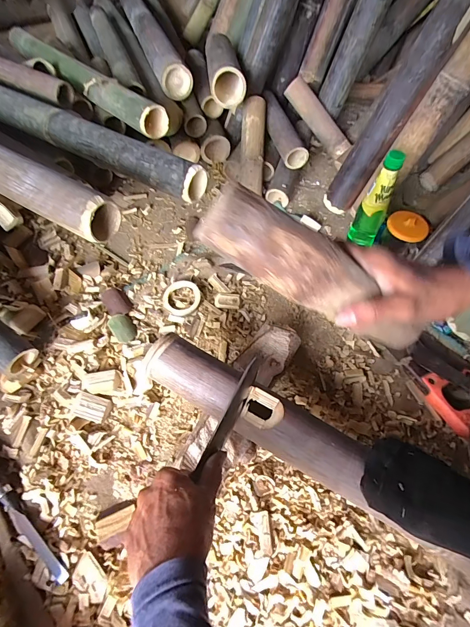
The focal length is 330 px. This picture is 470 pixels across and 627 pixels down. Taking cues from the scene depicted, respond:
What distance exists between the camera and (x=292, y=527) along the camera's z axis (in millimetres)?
465

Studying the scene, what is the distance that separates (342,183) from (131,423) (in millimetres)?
645

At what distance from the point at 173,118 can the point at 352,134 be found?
0.454 m

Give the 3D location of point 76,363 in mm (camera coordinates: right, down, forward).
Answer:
(-271, 85, 570)

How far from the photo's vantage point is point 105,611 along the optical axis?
410mm

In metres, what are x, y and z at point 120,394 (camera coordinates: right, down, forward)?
(-0.190, 0.133, 0.552)

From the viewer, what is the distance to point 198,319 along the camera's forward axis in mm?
630

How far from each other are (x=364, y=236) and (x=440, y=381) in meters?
0.331

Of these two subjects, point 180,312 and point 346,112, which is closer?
point 180,312

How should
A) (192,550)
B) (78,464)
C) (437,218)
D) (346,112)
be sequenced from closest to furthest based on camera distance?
(192,550) → (78,464) → (437,218) → (346,112)

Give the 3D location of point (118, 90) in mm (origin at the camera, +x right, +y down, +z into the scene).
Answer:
(-227, -434, 646)

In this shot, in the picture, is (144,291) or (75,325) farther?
(144,291)

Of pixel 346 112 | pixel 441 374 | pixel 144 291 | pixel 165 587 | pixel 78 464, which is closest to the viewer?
pixel 165 587

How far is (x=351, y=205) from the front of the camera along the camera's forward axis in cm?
75.1

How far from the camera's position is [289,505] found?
0.480 metres

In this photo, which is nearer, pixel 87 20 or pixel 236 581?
pixel 236 581

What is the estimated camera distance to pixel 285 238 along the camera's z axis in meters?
0.298

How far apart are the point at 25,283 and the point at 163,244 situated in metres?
0.277

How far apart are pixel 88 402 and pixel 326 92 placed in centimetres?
88.2

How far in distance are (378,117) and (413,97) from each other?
6.3 cm

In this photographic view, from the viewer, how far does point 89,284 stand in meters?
0.661

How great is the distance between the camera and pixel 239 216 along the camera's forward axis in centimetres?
28.5

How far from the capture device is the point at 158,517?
1.053 ft
